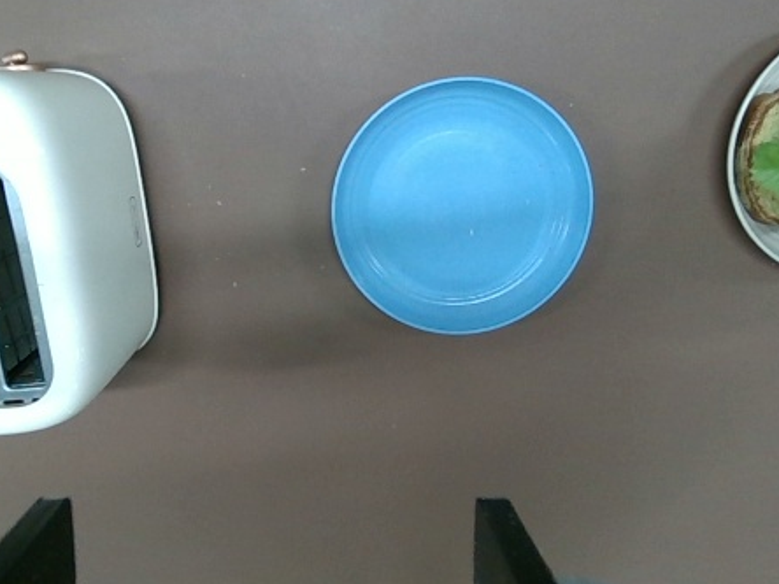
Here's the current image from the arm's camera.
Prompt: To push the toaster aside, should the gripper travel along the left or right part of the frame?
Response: left

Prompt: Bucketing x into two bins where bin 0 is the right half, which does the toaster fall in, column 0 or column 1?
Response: column 1

